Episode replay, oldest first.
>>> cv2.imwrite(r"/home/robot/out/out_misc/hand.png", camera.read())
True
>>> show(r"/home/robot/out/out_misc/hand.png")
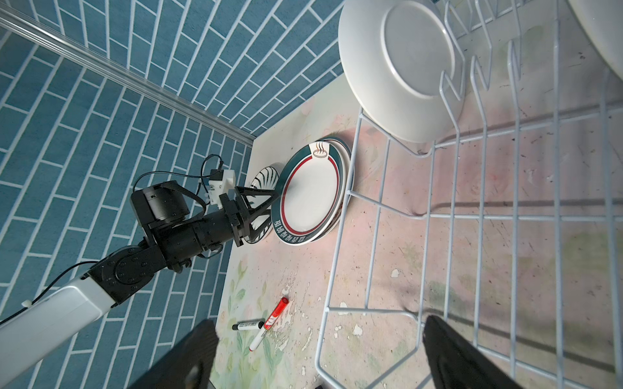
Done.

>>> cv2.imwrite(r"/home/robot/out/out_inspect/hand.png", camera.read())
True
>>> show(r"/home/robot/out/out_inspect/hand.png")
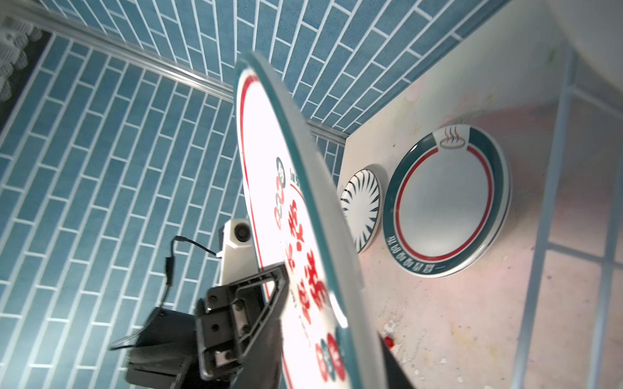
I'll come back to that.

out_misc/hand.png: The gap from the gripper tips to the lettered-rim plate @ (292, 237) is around 33.4 cm.
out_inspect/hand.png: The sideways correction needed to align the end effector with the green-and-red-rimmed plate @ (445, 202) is 18.2 cm to the right.
